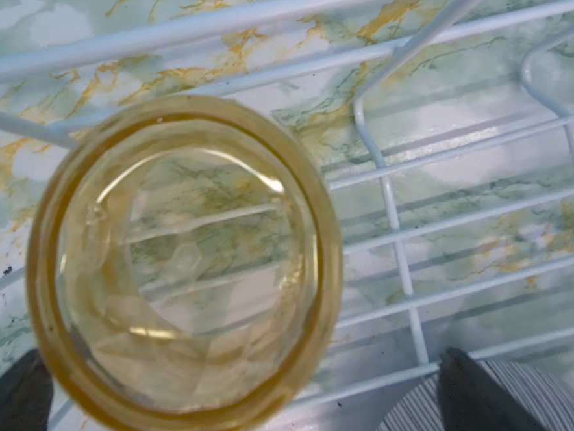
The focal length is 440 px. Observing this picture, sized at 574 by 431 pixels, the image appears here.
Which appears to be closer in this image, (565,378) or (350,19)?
(350,19)

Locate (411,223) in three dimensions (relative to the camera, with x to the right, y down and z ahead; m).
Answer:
(0.056, 0.001, 0.213)

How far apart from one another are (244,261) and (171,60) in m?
0.091

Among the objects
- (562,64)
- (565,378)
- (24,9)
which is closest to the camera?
(24,9)

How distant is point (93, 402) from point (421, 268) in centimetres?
16.1

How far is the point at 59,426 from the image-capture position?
205 mm

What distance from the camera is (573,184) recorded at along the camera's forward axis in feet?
0.727

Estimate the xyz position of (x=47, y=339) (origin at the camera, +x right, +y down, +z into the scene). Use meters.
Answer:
(-0.047, 0.022, 0.088)

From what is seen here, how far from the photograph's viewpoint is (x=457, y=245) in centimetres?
21.8

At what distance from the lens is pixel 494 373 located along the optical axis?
21.1 cm

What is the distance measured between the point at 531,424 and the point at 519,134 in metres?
0.161

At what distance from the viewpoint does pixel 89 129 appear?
0.610ft

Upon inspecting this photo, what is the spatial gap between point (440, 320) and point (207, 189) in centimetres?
12.1

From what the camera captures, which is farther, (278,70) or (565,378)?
(565,378)

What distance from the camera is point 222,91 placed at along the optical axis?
0.191 m

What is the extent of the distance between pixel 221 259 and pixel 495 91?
5.75 inches

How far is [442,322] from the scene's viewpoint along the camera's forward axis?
22.2 centimetres

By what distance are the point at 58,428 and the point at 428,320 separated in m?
0.172

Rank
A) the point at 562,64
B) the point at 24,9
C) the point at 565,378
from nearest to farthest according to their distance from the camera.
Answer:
the point at 24,9 → the point at 562,64 → the point at 565,378

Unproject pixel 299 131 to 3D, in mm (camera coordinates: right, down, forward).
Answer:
(6, -37, 199)

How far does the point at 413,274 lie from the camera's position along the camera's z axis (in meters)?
0.217

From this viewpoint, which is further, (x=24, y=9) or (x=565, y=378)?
(x=565, y=378)

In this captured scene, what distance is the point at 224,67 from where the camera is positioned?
0.623 ft
